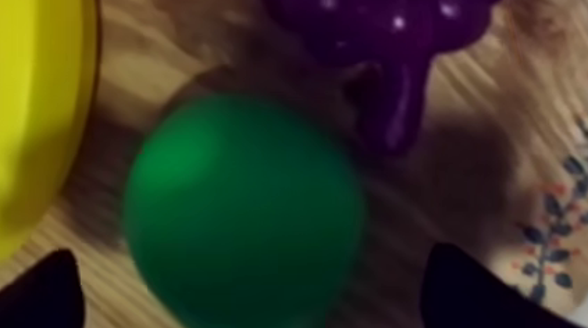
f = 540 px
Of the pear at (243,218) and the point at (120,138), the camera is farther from the point at (120,138).
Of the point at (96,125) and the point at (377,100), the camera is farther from the point at (96,125).
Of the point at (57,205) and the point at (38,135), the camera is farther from the point at (57,205).
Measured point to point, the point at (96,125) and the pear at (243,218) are 7.8 centimetres apart.
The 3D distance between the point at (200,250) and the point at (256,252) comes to 1.3 centimetres.
